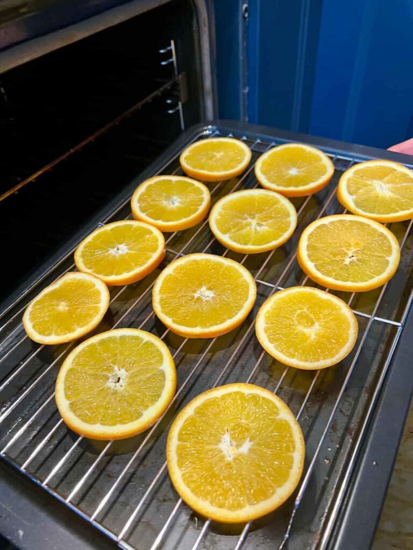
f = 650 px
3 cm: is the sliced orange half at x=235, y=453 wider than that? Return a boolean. true
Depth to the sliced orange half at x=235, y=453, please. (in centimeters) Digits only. 34.4
